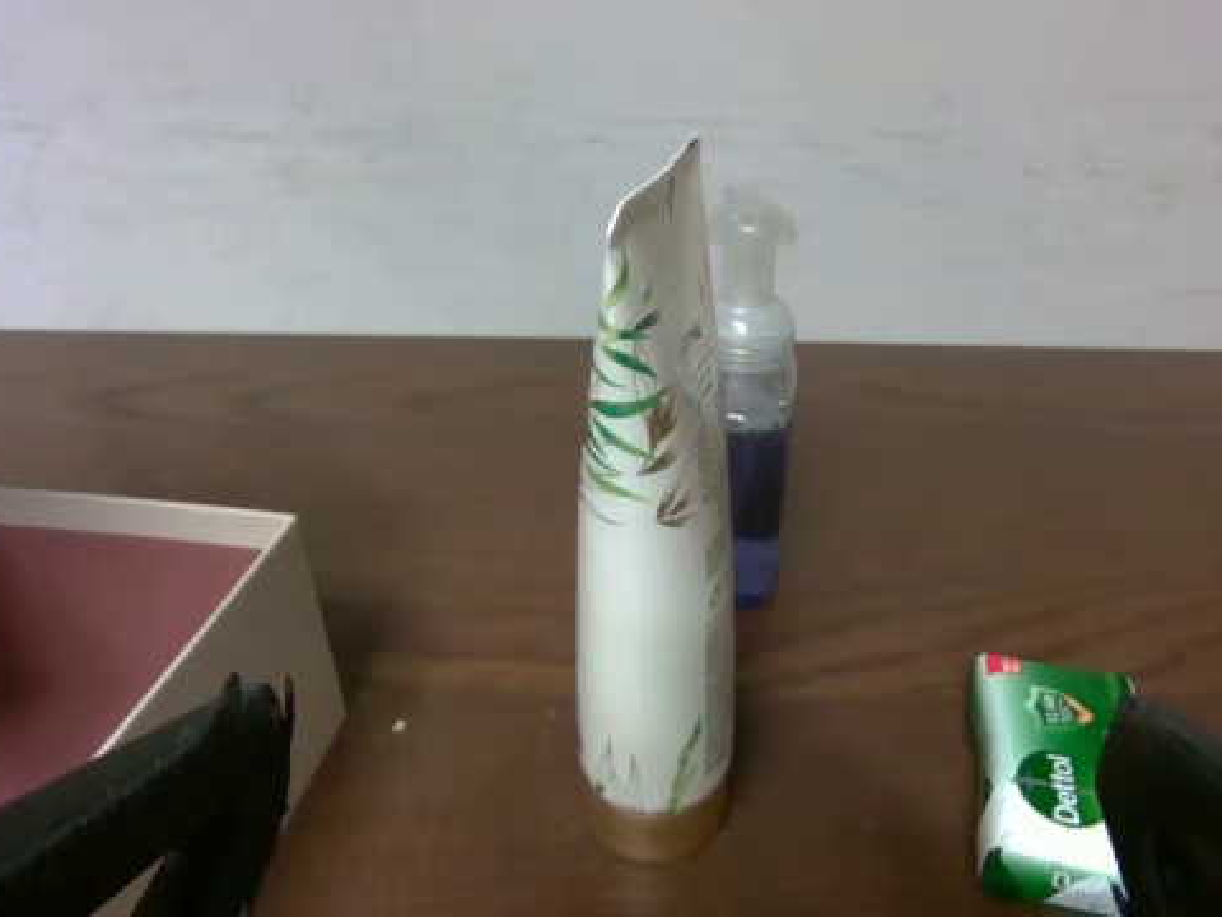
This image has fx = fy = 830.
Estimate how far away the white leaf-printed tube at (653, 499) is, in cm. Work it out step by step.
True size ≈ 3.7 cm
Edge pixels: (581, 499), (726, 499)
Size in pixels = 726 - 581 = 145 px
Distance = focal length * true size / size in pixels = 830 * 3.7 / 145 = 21.2 cm
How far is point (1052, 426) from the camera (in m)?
0.524
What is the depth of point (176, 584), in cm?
27.4
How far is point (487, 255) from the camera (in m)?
0.573
